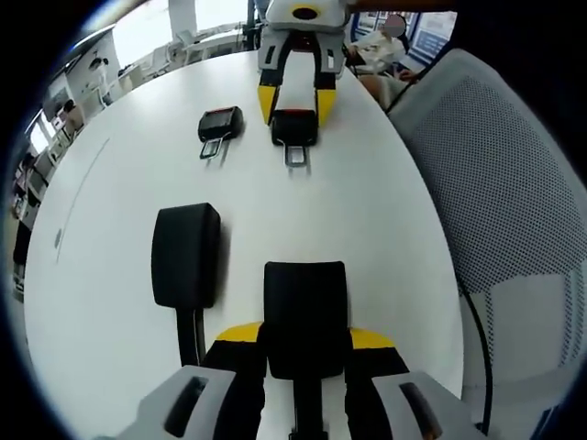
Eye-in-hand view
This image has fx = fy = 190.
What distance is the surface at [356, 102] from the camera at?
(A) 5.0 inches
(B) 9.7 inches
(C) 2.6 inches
(B) 9.7 inches
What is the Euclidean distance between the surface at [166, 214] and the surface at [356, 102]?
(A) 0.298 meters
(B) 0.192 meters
(A) 0.298 meters
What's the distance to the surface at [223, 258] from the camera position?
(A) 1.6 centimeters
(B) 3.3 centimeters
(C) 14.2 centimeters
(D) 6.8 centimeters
(C) 14.2 centimeters
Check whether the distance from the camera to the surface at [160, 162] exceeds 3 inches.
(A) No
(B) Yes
(B) Yes
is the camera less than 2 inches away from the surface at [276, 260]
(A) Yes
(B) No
(B) No
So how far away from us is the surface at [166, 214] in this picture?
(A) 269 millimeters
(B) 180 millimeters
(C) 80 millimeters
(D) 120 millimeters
(D) 120 millimeters
